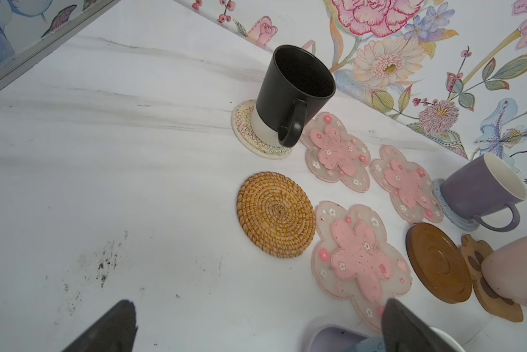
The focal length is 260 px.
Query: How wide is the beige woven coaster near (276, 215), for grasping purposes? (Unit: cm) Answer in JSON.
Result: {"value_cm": 10.6}
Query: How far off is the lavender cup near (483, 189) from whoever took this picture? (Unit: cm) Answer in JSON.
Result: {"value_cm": 41.8}
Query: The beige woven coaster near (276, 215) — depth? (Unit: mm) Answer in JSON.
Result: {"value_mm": 315}
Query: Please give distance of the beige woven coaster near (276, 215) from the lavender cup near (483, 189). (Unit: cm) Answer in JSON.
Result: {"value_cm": 36.3}
